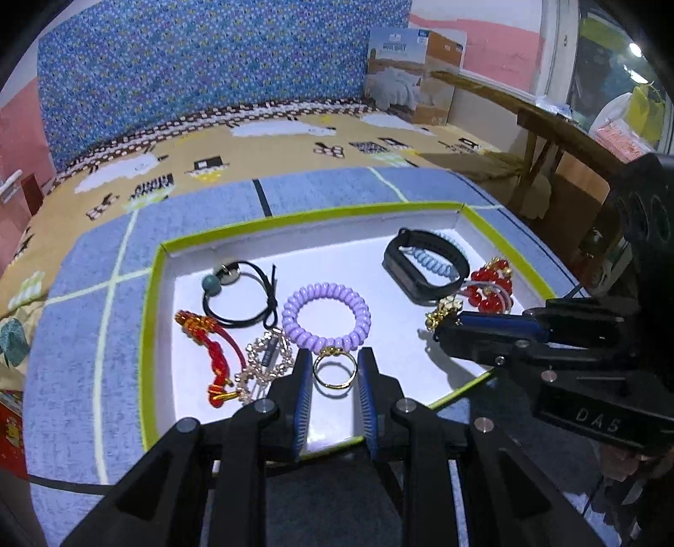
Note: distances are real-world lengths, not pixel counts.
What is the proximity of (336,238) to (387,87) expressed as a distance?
1.266 meters

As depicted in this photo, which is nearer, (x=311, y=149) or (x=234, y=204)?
(x=234, y=204)

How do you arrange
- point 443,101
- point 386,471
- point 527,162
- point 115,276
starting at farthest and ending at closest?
point 443,101 → point 527,162 → point 115,276 → point 386,471

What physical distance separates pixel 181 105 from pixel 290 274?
1.194 metres

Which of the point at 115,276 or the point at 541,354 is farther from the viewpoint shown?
the point at 115,276

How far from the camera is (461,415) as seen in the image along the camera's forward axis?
4.84 inches

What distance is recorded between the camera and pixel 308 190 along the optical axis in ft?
0.893

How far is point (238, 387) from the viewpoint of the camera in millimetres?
123

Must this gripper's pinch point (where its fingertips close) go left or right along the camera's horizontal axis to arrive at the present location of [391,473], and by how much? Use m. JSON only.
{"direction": "right", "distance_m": 0.029}

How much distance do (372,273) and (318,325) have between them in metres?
0.062

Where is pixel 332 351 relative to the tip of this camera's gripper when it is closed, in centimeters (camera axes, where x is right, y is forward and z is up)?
(0.0, 0.2, 0.2)

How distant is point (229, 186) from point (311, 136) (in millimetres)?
508

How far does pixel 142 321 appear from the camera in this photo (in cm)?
11.0

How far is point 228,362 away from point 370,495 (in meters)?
0.105

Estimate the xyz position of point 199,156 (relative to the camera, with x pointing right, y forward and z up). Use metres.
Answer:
(-0.342, 0.531, 0.338)

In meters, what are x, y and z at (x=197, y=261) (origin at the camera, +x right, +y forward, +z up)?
(-0.101, 0.173, 0.020)

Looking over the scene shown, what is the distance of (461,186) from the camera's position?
33.9 centimetres

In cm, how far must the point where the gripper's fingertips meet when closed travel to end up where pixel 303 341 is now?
2.2

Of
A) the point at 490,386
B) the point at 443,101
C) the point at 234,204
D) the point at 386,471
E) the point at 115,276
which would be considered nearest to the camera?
the point at 386,471

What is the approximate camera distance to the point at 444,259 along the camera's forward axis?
0.672ft

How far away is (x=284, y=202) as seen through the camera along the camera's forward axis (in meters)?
0.253

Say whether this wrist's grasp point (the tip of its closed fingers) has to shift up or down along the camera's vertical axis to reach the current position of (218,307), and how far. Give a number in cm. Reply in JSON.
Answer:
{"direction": "up", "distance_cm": 2.2}

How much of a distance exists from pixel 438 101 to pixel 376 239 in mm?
1245

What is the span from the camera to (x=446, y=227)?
0.245 m

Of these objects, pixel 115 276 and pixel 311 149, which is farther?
pixel 311 149

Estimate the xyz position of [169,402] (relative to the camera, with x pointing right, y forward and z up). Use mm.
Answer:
(-88, 110, -61)

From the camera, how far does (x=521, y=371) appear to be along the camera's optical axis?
0.082m
